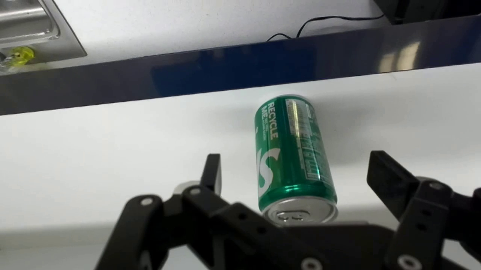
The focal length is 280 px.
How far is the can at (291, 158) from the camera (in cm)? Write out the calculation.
True size ≈ 5.4 cm
Endpoints: (256, 161), (326, 157)
Size in the image = √((326 - 256)² + (161 - 157)²) = 70 px
Depth = focal length × true size / size in the image = 280 × 5.4 / 70 = 21.6 cm
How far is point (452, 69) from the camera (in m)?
0.230
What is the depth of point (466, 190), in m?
0.363
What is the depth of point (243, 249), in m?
0.083
